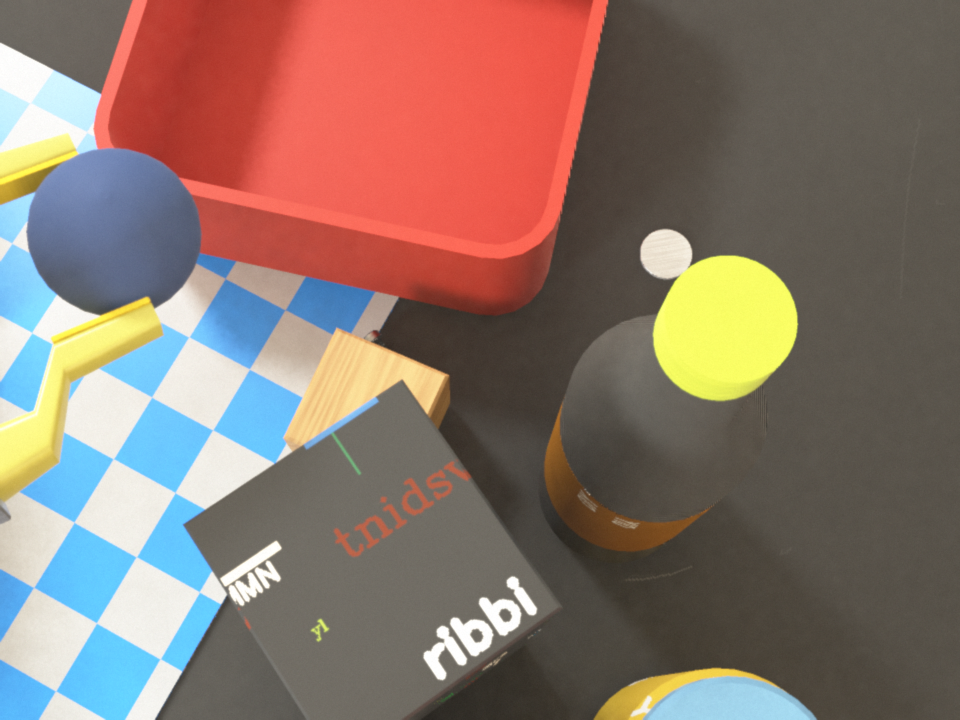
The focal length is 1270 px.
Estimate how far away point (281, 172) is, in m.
0.537
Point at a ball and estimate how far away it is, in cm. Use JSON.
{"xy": [113, 230], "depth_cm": 28.1}
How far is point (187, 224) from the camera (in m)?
0.294
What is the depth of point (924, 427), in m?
0.518
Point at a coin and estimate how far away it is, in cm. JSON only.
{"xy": [665, 254], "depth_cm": 53.4}
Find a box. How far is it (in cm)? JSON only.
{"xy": [373, 567], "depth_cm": 30.9}
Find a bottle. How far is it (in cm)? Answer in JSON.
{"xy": [666, 412], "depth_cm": 32.2}
